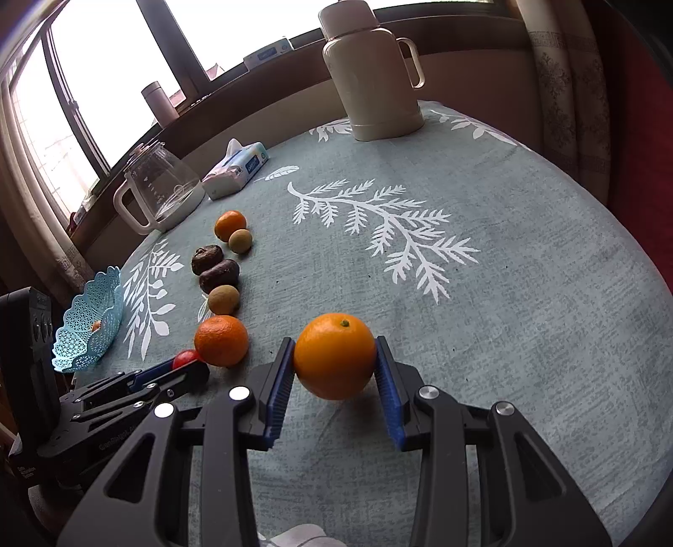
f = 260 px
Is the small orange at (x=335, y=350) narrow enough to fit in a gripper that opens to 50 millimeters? Yes.
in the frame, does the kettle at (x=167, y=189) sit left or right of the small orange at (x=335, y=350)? Left.
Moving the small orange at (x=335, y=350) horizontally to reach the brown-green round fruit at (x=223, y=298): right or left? Left.
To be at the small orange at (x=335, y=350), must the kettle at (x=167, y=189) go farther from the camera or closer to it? Closer.
